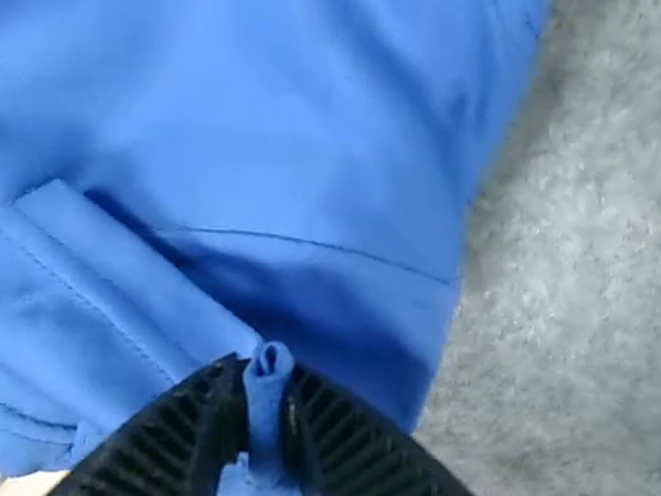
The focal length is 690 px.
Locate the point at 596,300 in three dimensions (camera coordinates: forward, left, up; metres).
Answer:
(0.182, -0.070, -0.014)

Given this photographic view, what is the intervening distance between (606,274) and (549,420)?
49mm

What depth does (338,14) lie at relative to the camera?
0.508ft

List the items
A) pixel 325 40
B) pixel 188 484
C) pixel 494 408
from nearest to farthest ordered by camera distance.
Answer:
pixel 188 484, pixel 325 40, pixel 494 408

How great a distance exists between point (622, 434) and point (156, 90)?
6.29 inches

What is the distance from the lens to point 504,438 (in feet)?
0.67

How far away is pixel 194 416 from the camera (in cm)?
11.3

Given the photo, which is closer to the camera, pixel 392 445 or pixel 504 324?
pixel 392 445

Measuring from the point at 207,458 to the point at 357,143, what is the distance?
0.08m

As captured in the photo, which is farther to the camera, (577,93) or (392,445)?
(577,93)

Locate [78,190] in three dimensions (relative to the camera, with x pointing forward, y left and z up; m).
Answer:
(0.179, 0.065, 0.015)

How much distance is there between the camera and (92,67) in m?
0.17

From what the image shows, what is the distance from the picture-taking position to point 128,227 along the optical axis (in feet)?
0.58

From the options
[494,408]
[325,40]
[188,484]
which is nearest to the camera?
[188,484]

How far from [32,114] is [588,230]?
0.14m

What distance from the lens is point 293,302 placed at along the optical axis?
17.1 centimetres

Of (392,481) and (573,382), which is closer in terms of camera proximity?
(392,481)

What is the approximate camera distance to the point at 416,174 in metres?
0.16

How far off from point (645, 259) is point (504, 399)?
54 mm

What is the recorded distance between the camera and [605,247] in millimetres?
176

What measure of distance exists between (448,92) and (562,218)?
0.04m

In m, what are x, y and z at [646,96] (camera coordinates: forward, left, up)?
(0.161, -0.072, 0.034)

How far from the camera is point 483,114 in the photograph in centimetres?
16.3
